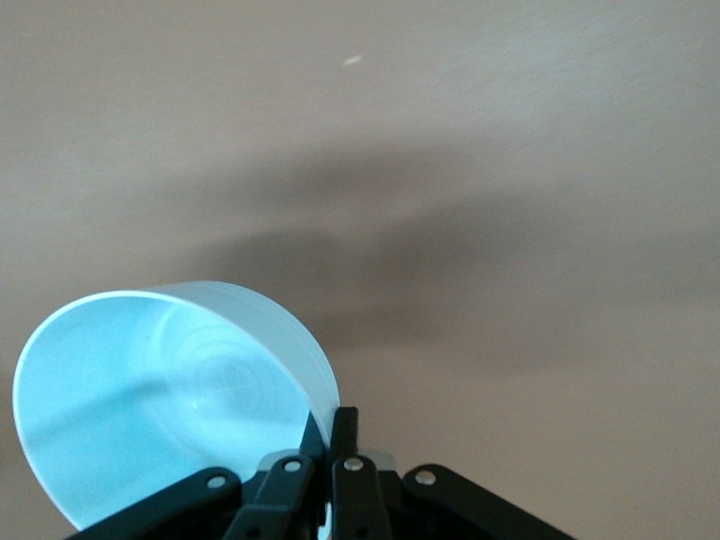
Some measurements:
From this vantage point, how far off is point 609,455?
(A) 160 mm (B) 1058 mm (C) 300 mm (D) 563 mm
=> (C)
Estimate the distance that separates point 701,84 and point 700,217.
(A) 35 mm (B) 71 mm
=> (B)
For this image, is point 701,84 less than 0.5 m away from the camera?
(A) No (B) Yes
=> (B)
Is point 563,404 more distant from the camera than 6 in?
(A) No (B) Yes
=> (B)
